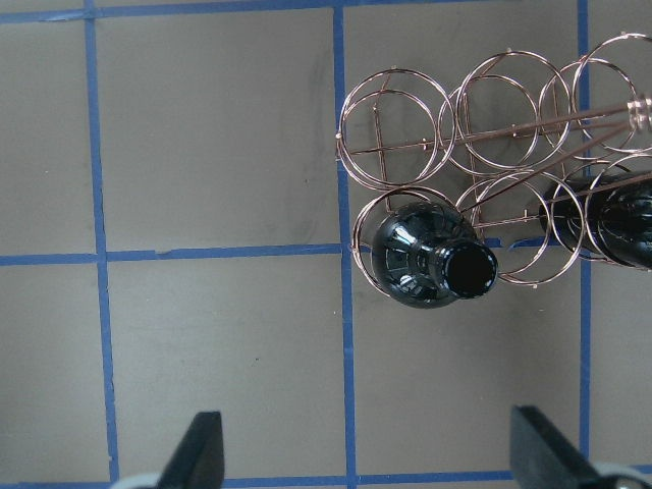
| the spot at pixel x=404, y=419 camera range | 47.9cm |
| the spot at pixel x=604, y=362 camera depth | 47.3cm |
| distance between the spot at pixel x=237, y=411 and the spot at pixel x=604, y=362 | 37.4cm |
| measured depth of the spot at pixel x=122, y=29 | 45.8cm |
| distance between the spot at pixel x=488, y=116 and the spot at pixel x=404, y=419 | 31.3cm |
